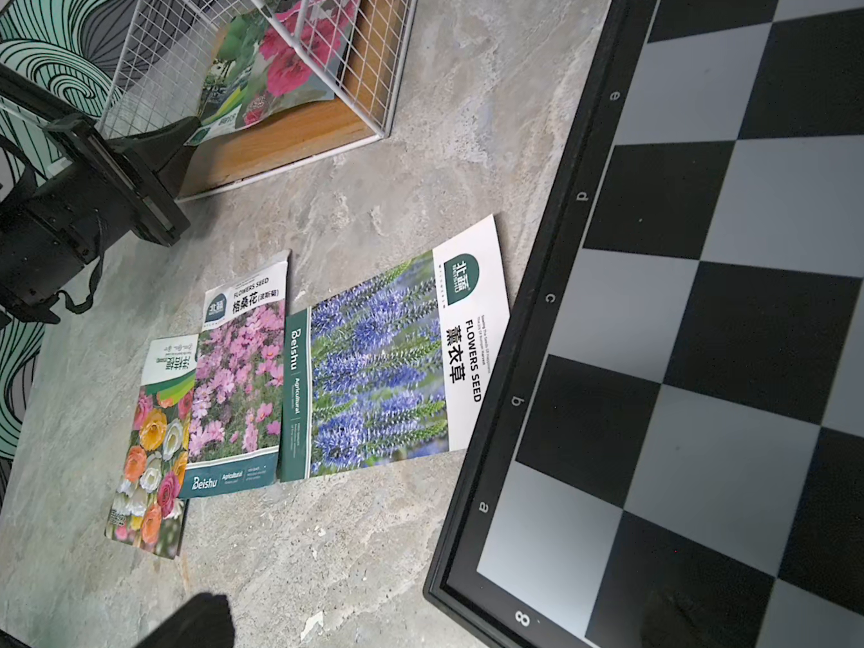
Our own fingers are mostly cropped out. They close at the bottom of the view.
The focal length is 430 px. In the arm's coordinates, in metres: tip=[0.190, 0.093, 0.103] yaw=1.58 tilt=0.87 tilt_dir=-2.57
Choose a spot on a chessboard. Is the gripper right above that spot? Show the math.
Chessboard: pixel (754, 433)
Spot straight below the gripper: (532, 568)
Error right in the picture ≈ 0.066 m
Error up in the picture ≈ 0.040 m
Picture right, in the arm's axes = (cos(yaw), sin(yaw)) = (cos(1.58), sin(1.58)) = (-0.009, 1.000)
Picture up, in the arm's axes = (-sin(yaw), cos(yaw)) = (-1.000, -0.009)
Move = error right · picture right + error up · picture up = 0.066 · (-0.009, 1.000) + 0.040 · (-1.000, -0.009) = (-0.041, 0.066) m
Goal = tip + move = (0.190, 0.093) + (-0.041, 0.066) = (0.149, 0.159) m
Length of the move = √((-0.041)² + 0.066²) = 0.078 m
Lined up (within 0.02 m)? 0.078 ≥ 0.02, so no
